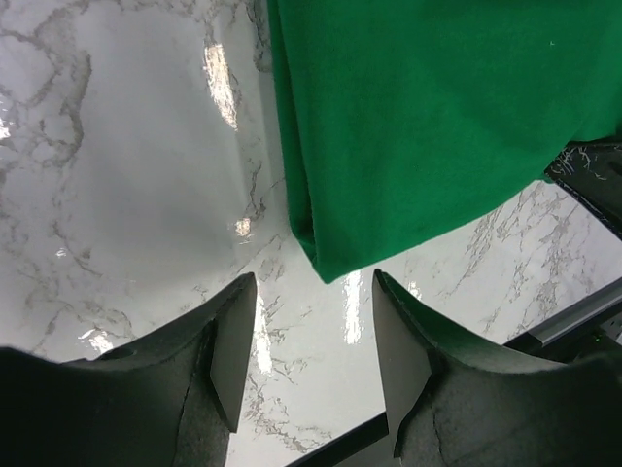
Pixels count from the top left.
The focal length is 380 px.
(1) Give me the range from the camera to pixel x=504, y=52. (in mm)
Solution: Approximately 144 mm.
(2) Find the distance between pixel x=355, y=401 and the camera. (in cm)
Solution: Roughly 26.0 cm from the viewpoint.
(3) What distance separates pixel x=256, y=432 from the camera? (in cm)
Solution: Somewhere near 22.3 cm.
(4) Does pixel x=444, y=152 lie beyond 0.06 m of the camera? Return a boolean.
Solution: True
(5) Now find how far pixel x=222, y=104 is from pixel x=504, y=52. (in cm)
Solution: Best guess: 10.8 cm.
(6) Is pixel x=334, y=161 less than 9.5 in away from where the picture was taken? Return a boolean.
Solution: True
